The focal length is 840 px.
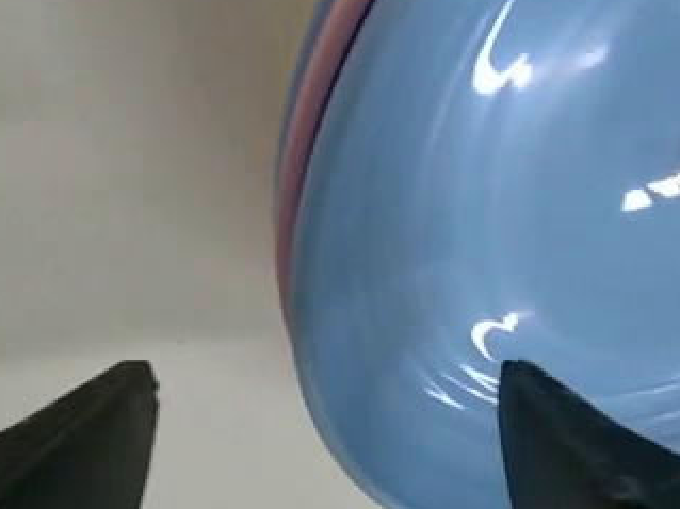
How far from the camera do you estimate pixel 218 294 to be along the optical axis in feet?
0.684

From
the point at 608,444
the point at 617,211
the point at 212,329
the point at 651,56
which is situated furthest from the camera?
the point at 212,329

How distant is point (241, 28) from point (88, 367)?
0.102 meters

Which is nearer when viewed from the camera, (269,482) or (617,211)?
(617,211)

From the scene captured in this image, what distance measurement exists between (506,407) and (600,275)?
0.062 m

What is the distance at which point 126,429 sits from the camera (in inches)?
5.13

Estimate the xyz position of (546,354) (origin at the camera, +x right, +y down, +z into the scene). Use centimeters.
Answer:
(4.8, 2.3, 19.1)

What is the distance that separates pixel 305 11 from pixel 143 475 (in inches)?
3.63

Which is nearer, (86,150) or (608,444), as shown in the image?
(608,444)

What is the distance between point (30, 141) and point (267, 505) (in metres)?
0.148

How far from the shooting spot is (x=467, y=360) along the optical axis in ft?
0.590

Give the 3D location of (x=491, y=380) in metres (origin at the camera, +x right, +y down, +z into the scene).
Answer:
(0.034, 0.028, 0.184)

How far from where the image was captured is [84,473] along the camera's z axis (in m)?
0.110

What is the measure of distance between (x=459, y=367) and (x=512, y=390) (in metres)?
0.047

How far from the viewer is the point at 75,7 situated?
0.518ft

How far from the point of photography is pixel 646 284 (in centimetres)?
19.2

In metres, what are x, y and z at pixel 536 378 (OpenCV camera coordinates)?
(0.031, 0.019, 0.129)

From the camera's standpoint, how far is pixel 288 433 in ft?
0.811

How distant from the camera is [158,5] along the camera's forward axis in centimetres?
16.0

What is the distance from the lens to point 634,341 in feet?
0.657

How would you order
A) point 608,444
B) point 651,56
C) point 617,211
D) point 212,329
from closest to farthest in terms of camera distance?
1. point 608,444
2. point 651,56
3. point 617,211
4. point 212,329

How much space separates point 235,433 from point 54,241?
84 mm
